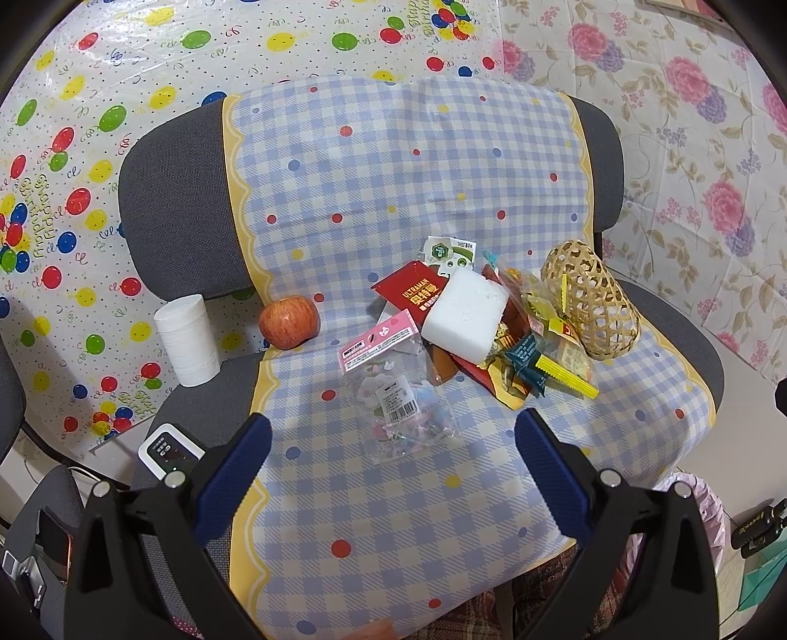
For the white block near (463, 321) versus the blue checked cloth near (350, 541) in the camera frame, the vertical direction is up.
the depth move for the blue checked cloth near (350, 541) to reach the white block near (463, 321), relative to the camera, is farther
